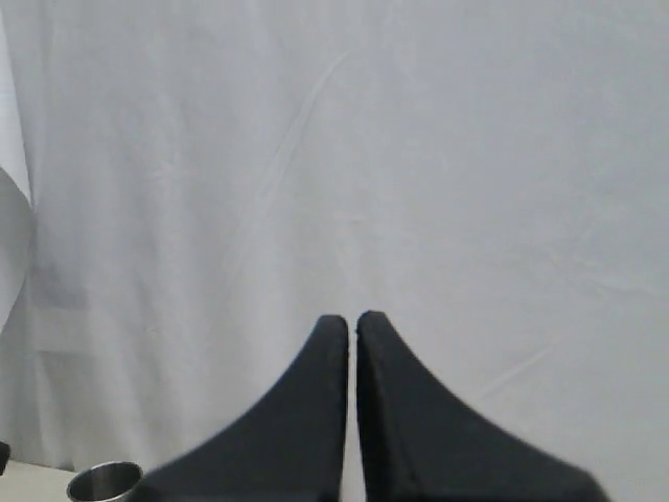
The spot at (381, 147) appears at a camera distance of 71cm.
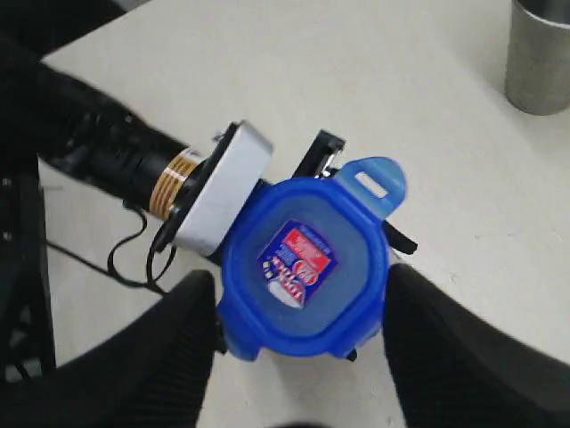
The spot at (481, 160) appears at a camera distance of 40cm.
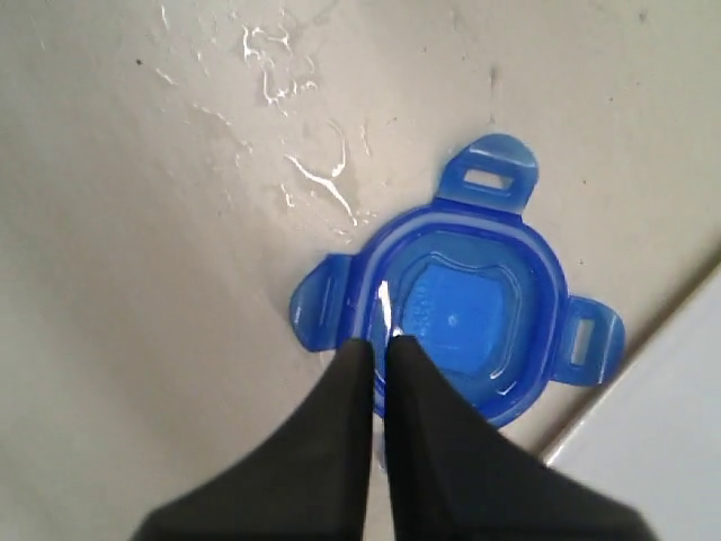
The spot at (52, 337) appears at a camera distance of 17cm.
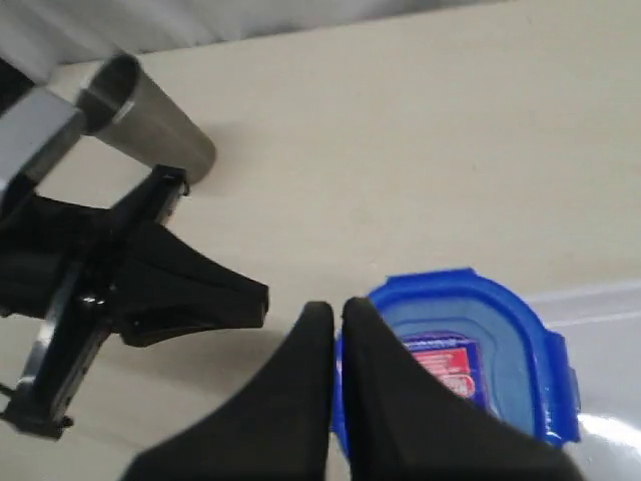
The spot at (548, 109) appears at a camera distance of 40cm.
